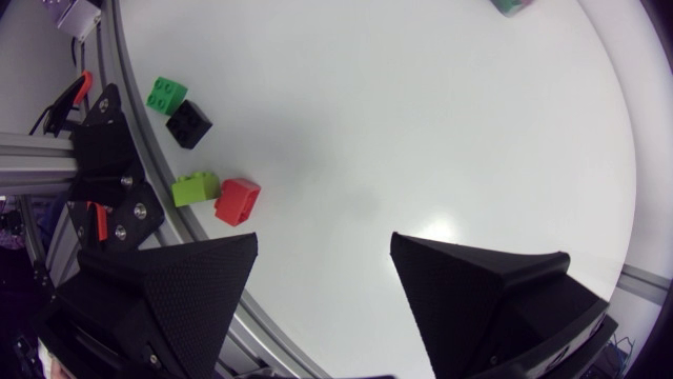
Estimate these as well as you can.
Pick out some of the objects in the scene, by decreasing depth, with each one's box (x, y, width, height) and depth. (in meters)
- green toy block: [146, 77, 41, 39]; 0.178 m
- black toy block: [166, 100, 46, 49]; 0.177 m
- green toy block: [171, 172, 50, 35]; 0.168 m
- red toy block: [215, 178, 46, 48]; 0.167 m

